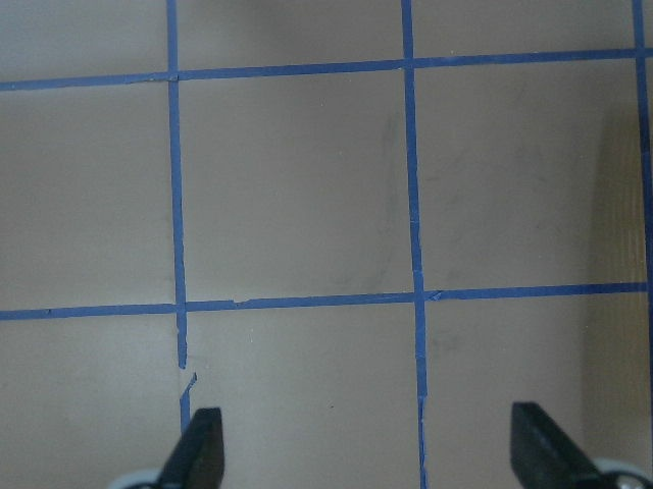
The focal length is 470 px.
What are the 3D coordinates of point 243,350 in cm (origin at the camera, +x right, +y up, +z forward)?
(-8.6, -10.7, 48.5)

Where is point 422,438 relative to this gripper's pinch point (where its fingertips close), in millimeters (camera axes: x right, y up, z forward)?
(84, -137, 319)

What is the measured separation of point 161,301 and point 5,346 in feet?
0.561

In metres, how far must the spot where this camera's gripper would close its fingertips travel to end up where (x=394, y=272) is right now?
0.328

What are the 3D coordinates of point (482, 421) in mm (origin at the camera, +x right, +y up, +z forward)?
(156, -177, 478)

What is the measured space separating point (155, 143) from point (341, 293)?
0.247 m

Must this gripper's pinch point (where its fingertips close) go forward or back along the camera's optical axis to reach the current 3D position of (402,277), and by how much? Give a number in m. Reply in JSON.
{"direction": "forward", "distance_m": 0.321}

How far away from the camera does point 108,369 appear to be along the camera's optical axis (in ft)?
1.599

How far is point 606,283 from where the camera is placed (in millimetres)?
477

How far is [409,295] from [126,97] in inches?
14.07

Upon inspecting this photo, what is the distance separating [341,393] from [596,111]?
0.386 metres

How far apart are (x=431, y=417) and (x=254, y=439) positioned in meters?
0.181

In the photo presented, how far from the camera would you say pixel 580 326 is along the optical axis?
0.477 metres

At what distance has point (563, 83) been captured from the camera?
18.89 inches

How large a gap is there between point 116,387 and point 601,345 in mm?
495

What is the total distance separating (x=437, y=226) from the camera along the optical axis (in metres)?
0.482

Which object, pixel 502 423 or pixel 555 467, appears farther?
pixel 502 423

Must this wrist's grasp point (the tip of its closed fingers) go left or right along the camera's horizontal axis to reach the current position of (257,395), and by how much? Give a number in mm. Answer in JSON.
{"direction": "left", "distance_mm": 84}

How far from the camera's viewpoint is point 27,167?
19.38 inches

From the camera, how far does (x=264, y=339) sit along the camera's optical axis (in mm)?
484

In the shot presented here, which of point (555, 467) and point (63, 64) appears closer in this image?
point (555, 467)

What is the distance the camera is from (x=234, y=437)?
1.586 ft

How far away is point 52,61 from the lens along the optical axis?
492 mm

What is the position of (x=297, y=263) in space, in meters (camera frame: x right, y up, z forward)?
(-0.031, -0.017, 0.485)
